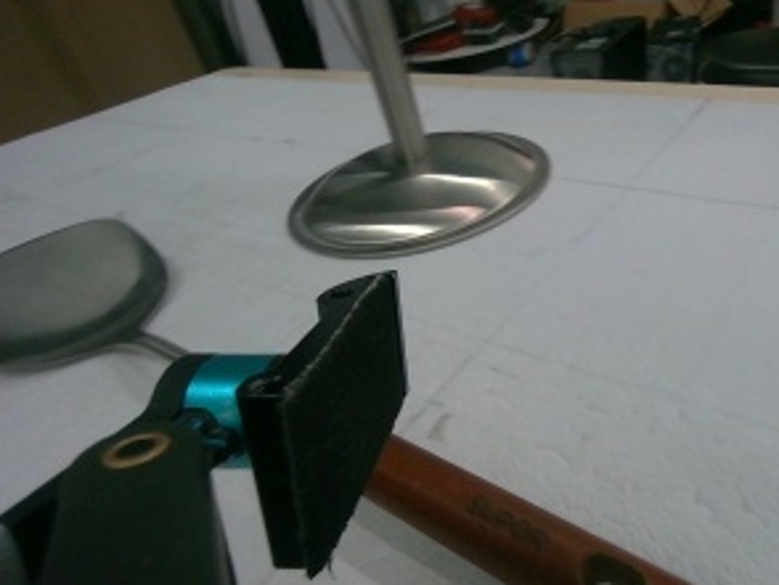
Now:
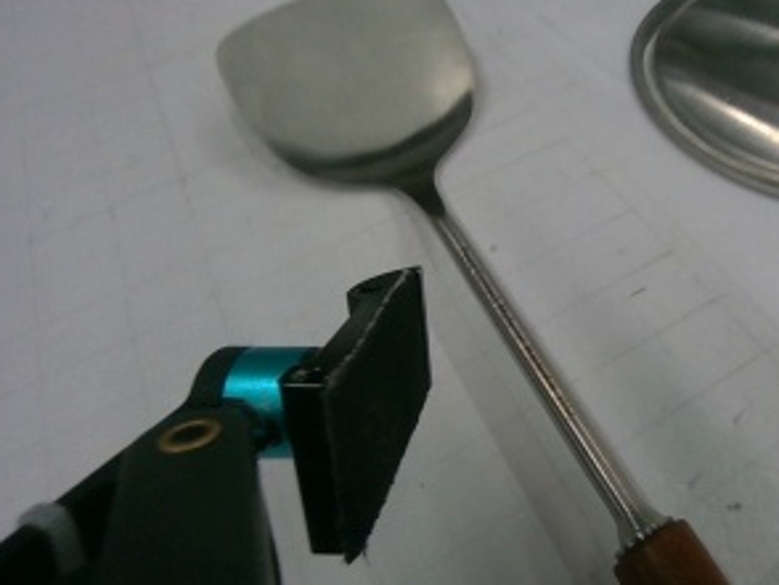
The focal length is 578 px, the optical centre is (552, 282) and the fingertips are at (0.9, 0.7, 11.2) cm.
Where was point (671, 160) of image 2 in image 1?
[323, 262]
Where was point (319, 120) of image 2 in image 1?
[28, 327]
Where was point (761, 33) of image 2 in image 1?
[359, 177]
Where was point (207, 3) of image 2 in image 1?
out of view
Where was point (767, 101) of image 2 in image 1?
[377, 211]
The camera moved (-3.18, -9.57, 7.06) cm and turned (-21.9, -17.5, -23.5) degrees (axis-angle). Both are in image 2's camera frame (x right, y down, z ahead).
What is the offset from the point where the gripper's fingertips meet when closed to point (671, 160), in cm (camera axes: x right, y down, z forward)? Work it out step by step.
In image 1: (323, 262)
Lens distortion: small
With the camera's turn undone = (323, 262) rotated by (21.9, 17.5, 23.5) degrees = (568, -21)
Parallax in y = -21 - 160 = -181 px
Pixels from centre = -21 - 282 = -303 px
Depth = (focal length × move down - pixels from centre × move ahead) / parallax = (578 × (-9.57) - (-303) × 7.06) / (-181) = (-5531.46 - (-2139.18)) / (-181) = -3392.28 / (-181) = 18.7 cm
Right of the camera = (x - centre x) × depth / focal length = (671 - 552) × 18.7 / 578 = 3.8 cm
Down from the camera = (y - centre y) × depth / focal length = (160 - 282) × 18.7 / 578 = -3.9 cm
Offset = (right, down, depth) - fingertips = (3.8, -3.9, 18.7) - (0.9, 0.7, 11.2) = (2.9, -4.6, 7.5) cm
Is that point where the fingertips would close? no
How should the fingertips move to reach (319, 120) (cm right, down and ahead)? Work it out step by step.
In image 1: (28, 327)
Lens distortion: small
With the camera's turn undone = (28, 327) rotated by (21.9, 17.5, 23.5) degrees = (314, -46)
Parallax in y = -46 - 120 = -166 px
Pixels from centre = -46 - 282 = -328 px
Depth = (focal length × move down - pixels from centre × move ahead) / parallax = (578 × (-9.57) - (-328) × 7.06) / (-166) = (-5531.46 - (-2315.68)) / (-166) = -3215.78 / (-166) = 19.4 cm
Right of the camera ≈ -7.9 cm
Down from the camera ≈ -5.5 cm
Offset = (right, down, depth) - fingertips = (-7.9, -5.5, 19.4) - (0.9, 0.7, 11.2) = (-8.8, -6.2, 8.2) cm
Is that point where the fingertips would close? no
